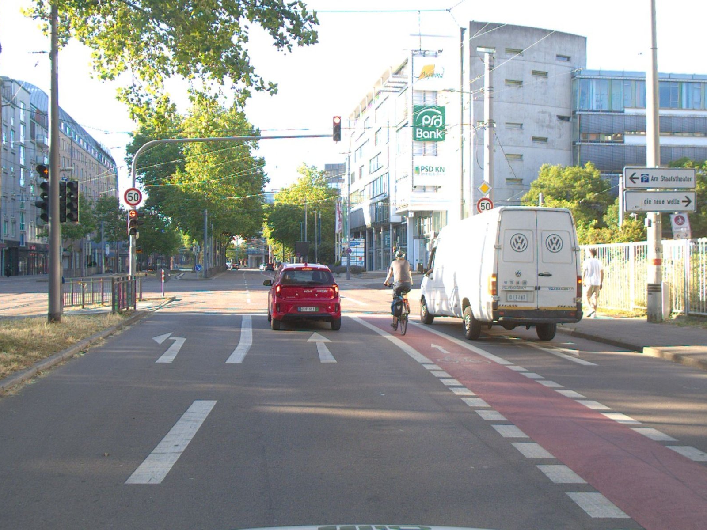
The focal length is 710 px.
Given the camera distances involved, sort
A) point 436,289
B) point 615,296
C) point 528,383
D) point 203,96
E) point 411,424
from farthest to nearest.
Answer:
point 615,296 → point 436,289 → point 203,96 → point 528,383 → point 411,424

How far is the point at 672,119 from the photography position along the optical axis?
261 feet

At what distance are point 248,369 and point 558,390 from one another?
425 cm

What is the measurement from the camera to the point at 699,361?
38.8 ft

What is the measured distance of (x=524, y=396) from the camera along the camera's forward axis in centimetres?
856

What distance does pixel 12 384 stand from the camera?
826 cm

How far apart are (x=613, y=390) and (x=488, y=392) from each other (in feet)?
5.80

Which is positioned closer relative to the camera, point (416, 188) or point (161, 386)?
point (161, 386)

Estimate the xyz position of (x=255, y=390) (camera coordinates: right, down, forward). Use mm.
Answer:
(-1182, 1444, 8585)

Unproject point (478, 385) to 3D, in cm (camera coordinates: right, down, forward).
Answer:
(161, 148, 925)

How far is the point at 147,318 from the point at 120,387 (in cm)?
1093

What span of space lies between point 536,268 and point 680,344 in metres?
2.93

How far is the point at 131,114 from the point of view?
14.0 metres

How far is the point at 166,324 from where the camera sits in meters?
17.6

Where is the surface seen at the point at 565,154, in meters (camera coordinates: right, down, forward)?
(23.12, -11.49, 78.17)

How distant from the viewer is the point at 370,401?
801cm

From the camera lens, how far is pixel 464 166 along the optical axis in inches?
3005

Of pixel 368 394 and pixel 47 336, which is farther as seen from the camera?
pixel 47 336

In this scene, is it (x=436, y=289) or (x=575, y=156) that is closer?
(x=436, y=289)

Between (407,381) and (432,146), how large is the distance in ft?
234

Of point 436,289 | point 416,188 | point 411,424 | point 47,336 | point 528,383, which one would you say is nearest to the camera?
point 411,424

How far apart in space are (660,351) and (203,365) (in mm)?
8180

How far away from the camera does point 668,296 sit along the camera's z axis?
18871 mm
